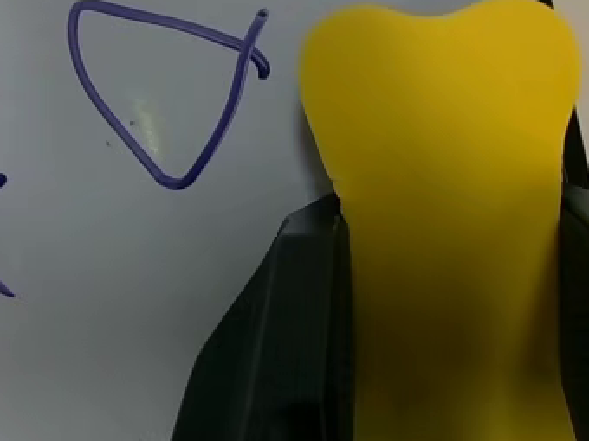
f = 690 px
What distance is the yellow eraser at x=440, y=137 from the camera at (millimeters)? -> Roughly 84 mm
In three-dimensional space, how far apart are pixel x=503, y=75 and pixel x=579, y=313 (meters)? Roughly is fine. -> Roughly 0.03 m
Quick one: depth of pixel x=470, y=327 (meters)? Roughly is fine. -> Roughly 0.09 m
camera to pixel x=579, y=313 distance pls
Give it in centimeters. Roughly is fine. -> Roughly 8 cm
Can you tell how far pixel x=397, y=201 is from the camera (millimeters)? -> Roughly 86 mm
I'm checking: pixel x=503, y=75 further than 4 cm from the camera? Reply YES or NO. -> YES
